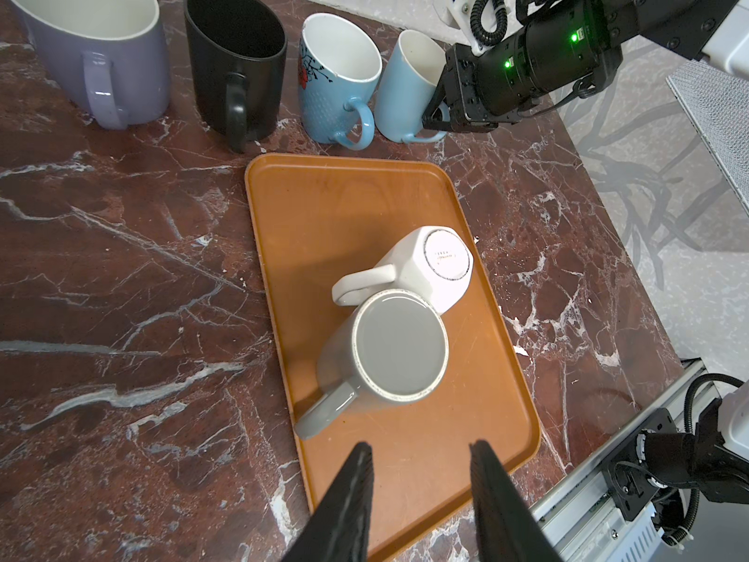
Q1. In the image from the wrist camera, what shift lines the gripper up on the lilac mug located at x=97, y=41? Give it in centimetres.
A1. Left by 23.1 cm, then up by 13.0 cm

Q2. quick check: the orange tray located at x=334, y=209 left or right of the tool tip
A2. Left

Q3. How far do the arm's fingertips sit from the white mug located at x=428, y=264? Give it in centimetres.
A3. 18.0 cm

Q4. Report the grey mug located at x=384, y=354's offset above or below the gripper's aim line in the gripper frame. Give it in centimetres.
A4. Down by 5.1 cm

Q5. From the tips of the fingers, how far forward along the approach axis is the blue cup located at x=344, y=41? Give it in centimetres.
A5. 35.7 cm

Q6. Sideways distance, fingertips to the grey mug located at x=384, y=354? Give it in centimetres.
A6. Left by 2.3 cm

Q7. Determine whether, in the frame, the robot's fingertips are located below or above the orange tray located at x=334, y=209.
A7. Below

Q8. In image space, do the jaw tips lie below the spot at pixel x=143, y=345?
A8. Yes

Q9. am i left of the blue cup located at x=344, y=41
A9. No

